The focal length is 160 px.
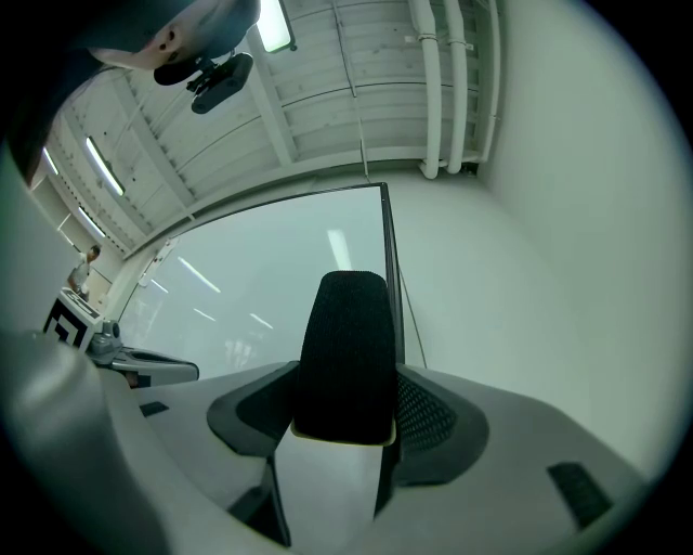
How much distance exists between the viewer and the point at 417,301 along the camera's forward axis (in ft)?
1.90

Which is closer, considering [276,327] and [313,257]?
[276,327]

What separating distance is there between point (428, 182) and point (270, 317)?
1402 millimetres

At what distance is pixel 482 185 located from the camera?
39.41 inches

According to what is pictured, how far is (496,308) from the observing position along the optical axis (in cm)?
49.4

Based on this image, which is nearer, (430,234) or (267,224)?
(267,224)

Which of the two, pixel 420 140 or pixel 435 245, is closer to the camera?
pixel 435 245

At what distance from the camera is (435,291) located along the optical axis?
59.0 cm

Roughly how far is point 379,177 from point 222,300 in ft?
4.69

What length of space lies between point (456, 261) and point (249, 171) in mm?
2055

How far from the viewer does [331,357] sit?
95mm

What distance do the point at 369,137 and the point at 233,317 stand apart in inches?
65.41

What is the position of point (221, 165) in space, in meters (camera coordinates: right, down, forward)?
(-1.433, -1.305, 1.338)

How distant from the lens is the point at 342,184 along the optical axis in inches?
49.82

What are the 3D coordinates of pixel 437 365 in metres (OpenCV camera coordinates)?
(0.280, 0.265, 0.439)

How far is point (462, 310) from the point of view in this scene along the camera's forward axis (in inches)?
20.57

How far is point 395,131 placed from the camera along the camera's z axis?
110.2cm

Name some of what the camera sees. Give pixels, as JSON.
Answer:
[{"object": "lit lamp", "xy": [273, 24]}, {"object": "ribbed ceiling", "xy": [325, 98]}]
